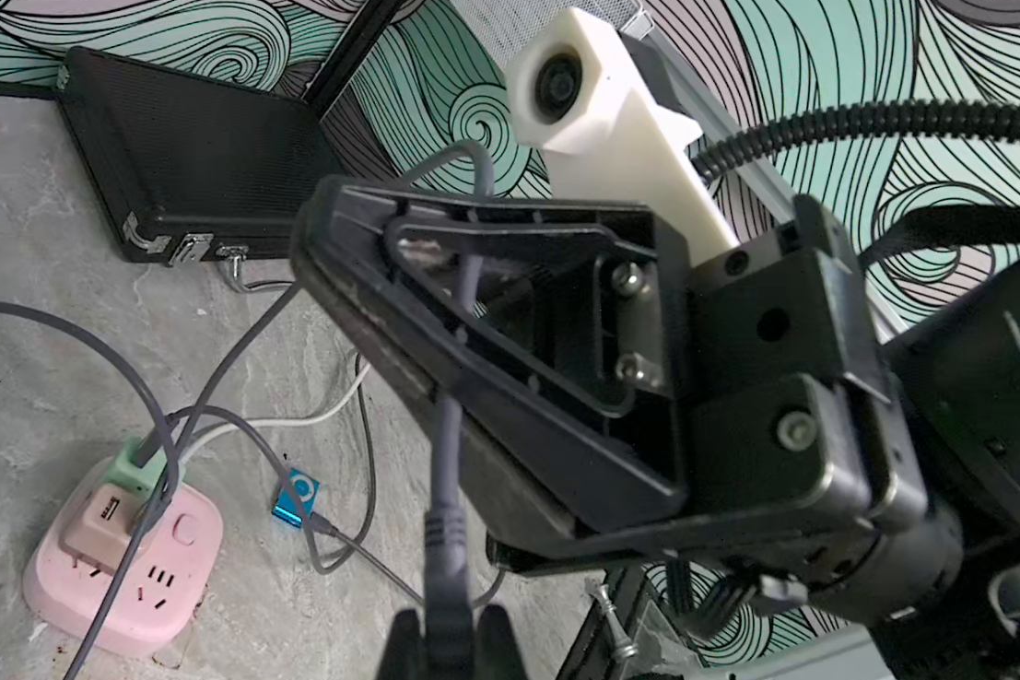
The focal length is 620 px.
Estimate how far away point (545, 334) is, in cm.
13.5
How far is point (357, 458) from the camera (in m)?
0.595
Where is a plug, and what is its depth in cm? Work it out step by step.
Pixel: (96, 536)
Endpoints: (84, 558), (122, 486)
Size in the image = √((122 − 84)² + (558 − 486)²) = 81 px
Actual size ≈ 4.5 cm
Depth = focal length × actual size / size in the image = 620 × 4.5 / 81 = 34.4 cm
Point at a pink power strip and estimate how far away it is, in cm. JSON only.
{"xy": [176, 559], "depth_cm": 40.3}
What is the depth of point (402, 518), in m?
0.588
